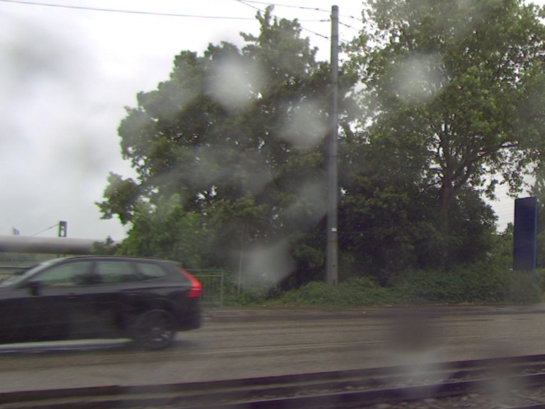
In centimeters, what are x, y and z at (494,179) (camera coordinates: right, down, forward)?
(1135, -133, 3074)

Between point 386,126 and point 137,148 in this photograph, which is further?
point 137,148

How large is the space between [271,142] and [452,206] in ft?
31.3

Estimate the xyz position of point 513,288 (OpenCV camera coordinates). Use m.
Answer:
(10.47, 3.51, 25.73)

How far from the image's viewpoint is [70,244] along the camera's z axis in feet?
122

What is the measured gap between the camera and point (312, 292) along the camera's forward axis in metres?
22.9

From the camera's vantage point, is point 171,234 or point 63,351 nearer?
point 63,351

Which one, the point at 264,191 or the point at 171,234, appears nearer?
the point at 171,234

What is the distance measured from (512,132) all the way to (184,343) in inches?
618

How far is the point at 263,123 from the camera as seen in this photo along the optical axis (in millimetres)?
26393

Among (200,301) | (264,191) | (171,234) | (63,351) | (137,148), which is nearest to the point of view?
(63,351)

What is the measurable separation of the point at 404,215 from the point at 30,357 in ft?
61.4

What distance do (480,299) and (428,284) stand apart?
2720 millimetres

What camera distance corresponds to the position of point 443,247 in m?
26.9

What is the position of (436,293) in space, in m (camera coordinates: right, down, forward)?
(6.57, 3.43, 24.35)

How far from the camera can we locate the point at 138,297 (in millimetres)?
11531

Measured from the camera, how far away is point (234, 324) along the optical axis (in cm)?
1223

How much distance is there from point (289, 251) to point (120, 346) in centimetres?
1690

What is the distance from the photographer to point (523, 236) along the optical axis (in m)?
27.9

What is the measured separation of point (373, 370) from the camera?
26.7ft

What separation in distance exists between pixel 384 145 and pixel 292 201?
6158 mm

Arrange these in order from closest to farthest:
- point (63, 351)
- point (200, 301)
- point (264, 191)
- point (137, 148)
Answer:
point (63, 351) < point (200, 301) < point (137, 148) < point (264, 191)

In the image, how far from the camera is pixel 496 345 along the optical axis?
11.3m
